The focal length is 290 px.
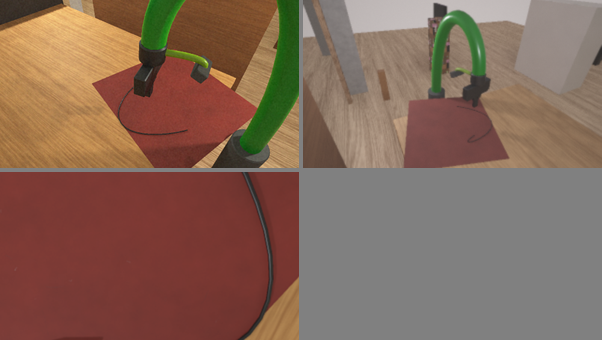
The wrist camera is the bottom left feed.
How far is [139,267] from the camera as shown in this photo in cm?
20.3

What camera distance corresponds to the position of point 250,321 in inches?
8.68

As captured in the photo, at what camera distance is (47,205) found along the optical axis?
0.606 feet

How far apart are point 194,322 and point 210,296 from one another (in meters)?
0.03

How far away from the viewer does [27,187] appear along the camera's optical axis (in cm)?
18.0

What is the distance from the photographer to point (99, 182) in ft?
0.58

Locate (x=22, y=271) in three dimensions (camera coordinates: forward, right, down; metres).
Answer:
(0.206, -0.089, 0.011)

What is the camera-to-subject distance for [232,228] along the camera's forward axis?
0.19 m

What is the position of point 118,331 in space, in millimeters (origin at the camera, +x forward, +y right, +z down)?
(228, -24, 59)

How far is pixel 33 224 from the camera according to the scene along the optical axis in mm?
191

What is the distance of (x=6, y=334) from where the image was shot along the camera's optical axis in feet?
0.76

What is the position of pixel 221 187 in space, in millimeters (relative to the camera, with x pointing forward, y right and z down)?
(177, 44, -42)

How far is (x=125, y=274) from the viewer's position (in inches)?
8.08
